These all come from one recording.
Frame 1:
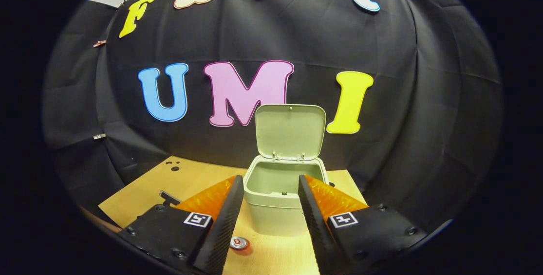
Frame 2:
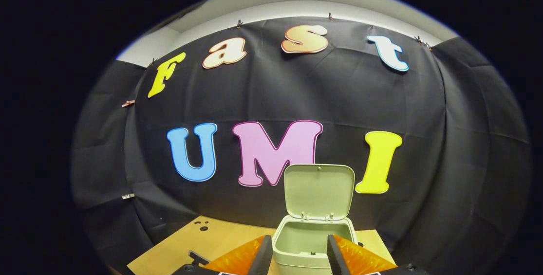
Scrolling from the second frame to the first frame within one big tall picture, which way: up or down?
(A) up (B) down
B
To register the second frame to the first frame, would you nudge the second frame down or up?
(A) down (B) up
B
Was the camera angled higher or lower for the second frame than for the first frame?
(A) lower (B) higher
B
